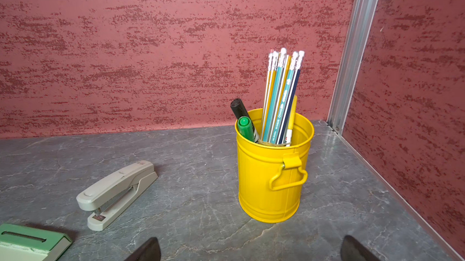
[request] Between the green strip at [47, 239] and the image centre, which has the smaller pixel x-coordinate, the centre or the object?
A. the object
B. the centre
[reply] A. the object
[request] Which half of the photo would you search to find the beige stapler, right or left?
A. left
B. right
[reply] A. left
